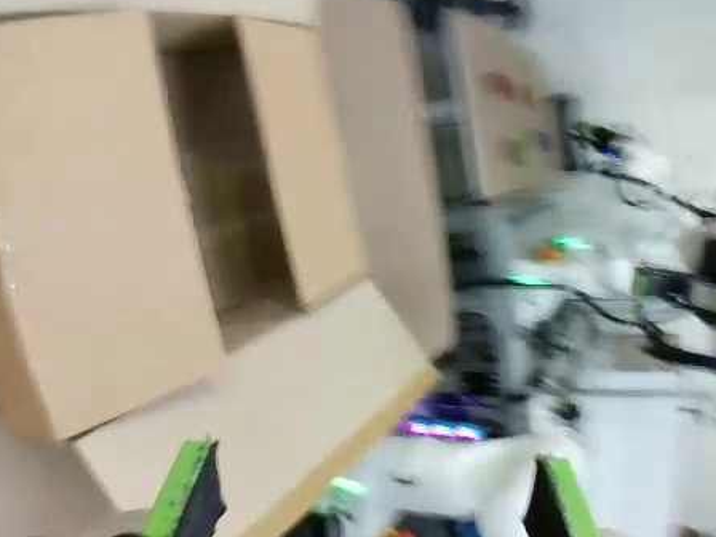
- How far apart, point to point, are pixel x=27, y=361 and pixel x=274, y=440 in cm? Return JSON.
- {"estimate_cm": 18.3}
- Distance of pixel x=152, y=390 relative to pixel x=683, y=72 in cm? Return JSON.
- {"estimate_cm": 306.5}
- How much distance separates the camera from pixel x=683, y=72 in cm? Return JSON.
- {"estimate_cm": 255.8}
